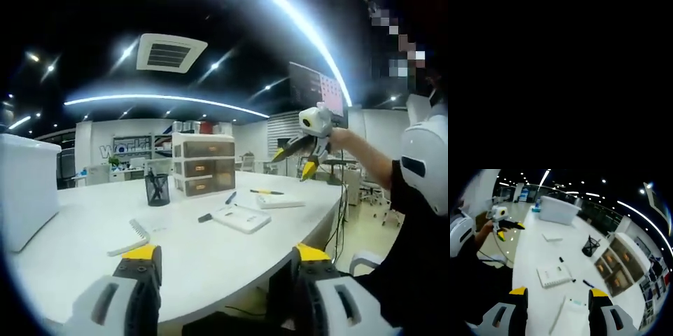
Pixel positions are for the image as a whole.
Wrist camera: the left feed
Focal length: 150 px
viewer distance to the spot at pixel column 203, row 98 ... 386.8 centimeters
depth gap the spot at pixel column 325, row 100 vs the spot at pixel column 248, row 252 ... 62.8 centimeters
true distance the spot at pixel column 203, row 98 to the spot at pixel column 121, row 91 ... 237.7 centimeters
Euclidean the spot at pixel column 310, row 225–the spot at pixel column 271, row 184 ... 47.7 centimeters
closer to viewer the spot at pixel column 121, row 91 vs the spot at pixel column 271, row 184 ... the spot at pixel column 271, row 184
